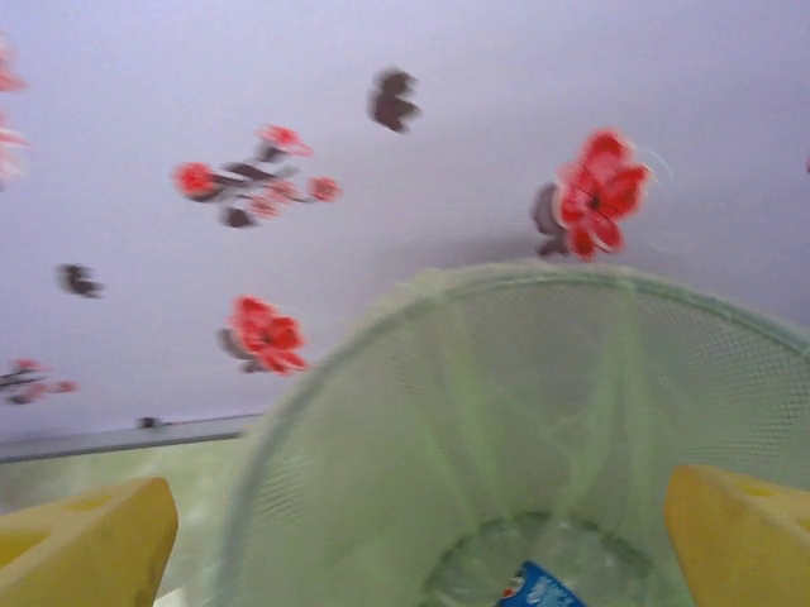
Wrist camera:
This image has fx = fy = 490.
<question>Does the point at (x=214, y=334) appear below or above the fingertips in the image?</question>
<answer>above</answer>
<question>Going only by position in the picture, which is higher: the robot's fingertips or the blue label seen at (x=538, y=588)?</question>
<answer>the robot's fingertips</answer>
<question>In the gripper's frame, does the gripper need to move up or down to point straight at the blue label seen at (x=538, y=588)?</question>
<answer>down</answer>
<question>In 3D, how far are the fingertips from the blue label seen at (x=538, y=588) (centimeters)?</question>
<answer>31.8 cm</answer>
